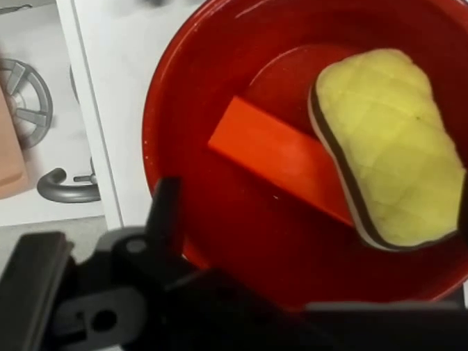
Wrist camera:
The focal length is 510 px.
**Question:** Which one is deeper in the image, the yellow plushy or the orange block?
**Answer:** the orange block

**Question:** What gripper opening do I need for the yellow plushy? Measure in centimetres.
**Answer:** 4.7 cm

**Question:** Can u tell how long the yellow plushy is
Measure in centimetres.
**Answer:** 8.5 cm

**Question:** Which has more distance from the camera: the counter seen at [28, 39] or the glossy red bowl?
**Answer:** the counter

